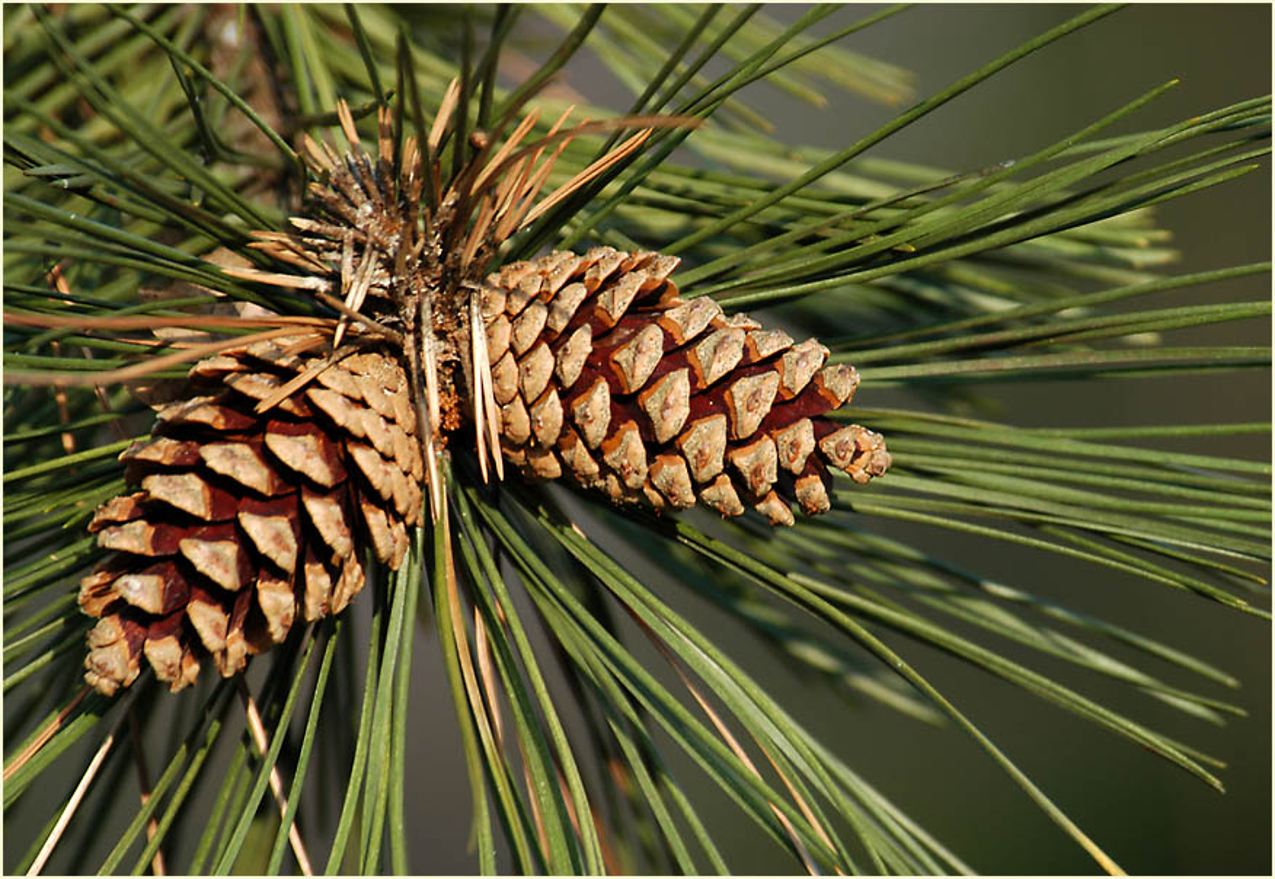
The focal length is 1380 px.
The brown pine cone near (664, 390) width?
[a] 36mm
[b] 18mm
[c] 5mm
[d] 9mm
a
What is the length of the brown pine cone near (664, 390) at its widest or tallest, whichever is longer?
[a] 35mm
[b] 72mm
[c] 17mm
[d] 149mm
b
